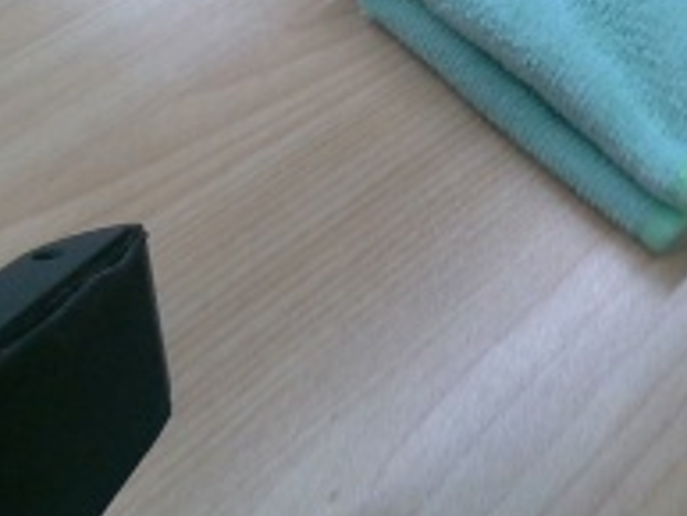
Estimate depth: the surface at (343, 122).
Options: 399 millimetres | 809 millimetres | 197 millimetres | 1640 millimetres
197 millimetres
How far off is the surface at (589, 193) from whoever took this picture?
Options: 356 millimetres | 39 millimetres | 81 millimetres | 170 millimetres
170 millimetres
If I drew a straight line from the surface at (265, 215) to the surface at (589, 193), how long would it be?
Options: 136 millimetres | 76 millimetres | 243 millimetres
76 millimetres
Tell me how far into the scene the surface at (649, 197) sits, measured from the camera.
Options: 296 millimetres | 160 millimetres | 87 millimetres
160 millimetres
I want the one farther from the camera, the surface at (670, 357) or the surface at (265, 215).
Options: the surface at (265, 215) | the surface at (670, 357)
the surface at (265, 215)
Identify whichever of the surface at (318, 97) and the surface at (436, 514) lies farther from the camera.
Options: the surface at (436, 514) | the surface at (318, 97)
the surface at (318, 97)
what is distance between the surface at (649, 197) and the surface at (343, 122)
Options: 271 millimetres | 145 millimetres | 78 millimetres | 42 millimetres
78 millimetres
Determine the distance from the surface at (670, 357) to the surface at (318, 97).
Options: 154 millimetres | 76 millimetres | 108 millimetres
108 millimetres
